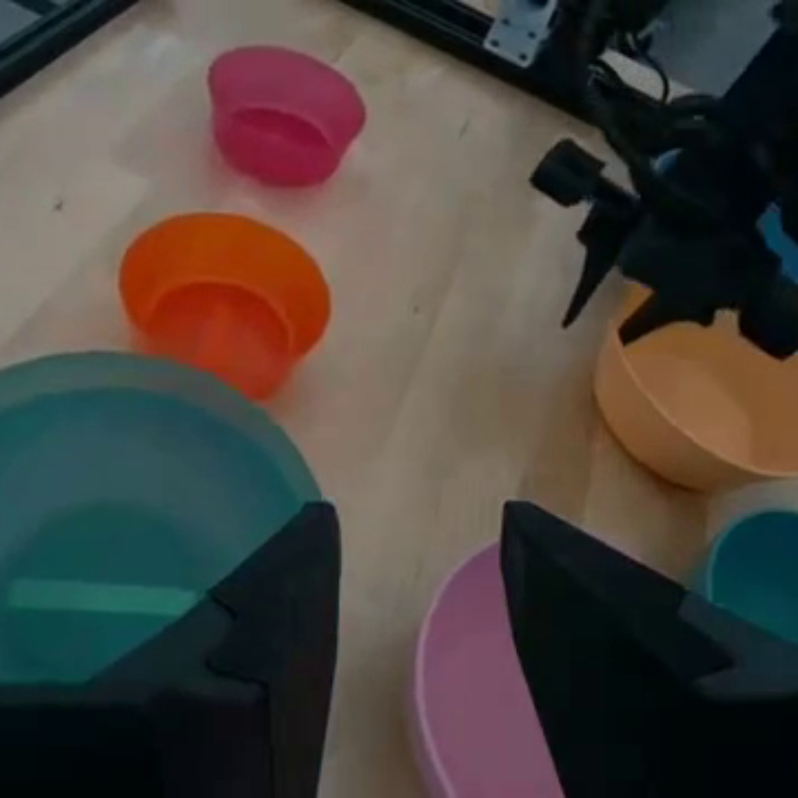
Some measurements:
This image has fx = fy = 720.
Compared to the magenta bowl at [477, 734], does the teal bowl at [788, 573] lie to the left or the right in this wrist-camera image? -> right
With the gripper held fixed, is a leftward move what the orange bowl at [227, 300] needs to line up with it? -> No.
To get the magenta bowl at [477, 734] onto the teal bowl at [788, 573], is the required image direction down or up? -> up
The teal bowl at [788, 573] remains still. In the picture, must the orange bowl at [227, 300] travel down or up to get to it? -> down
